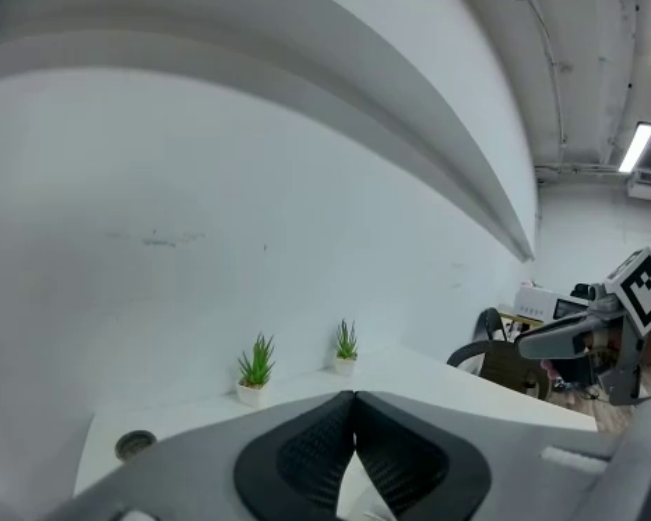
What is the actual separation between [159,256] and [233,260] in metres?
0.122

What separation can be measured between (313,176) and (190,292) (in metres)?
0.324

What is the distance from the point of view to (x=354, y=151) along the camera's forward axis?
502 mm

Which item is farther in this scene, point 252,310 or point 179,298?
point 252,310

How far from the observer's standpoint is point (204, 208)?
0.335 m

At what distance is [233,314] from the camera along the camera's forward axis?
36.8 cm

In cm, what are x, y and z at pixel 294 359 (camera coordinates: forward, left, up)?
(43.8, 7.4, -21.9)

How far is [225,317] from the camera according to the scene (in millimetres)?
359

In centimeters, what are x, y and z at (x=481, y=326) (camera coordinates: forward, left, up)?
(131.2, -119.7, -48.3)

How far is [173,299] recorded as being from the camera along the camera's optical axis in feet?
1.021

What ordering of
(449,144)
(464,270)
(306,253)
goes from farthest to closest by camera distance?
(464,270), (449,144), (306,253)

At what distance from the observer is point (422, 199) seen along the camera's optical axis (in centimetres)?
68.3

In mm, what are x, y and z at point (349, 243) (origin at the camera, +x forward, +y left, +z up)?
(512, -59, 41)

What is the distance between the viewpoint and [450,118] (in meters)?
0.510

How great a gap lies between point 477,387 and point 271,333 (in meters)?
0.512

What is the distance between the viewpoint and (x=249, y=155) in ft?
1.212

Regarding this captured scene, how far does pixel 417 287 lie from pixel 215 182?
26.03 inches

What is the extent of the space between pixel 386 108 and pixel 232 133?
447 mm

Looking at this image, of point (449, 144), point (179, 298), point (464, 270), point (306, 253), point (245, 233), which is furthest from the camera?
point (464, 270)

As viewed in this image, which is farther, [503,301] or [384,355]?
[503,301]

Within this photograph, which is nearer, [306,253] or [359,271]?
[306,253]

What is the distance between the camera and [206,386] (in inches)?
13.15

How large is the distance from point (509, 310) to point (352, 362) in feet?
6.146
